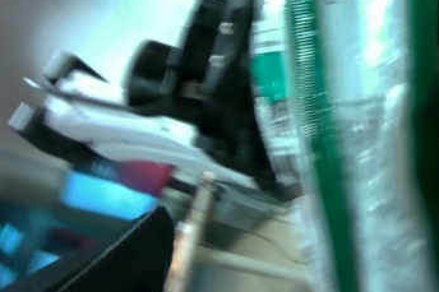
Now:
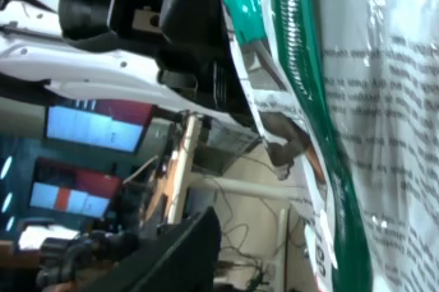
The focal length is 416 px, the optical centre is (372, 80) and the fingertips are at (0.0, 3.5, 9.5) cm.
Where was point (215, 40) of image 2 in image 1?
[243, 105]
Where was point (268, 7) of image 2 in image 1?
[288, 77]
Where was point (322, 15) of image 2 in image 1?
[325, 83]
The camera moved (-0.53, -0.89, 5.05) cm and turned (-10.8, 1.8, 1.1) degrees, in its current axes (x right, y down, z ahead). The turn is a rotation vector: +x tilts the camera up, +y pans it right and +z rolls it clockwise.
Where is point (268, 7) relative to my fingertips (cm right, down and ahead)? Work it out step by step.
In image 1: (288, 77)
Lens distortion: small
Corrected for the turn = (288, 77) rotated by (10.8, -1.8, -1.1) degrees = (272, -1)
Parallax in y = -1 - 7 = -8 px, too small to triangulate
Estimated depth ≈ 11.5 cm
Right of the camera = (x - centre x) · depth / focal length = (268 - 372) · 11.5 / 416 = -2.9 cm
Down from the camera = (y - centre y) · depth / focal length = (7 - 80) · 11.5 / 416 = -2.0 cm
Offset = (right, down, depth) - fingertips = (-2.9, -2.0, 11.5) - (0.0, 3.5, 9.5) = (-2.9, -5.5, 2.0) cm
Between the fingers? no
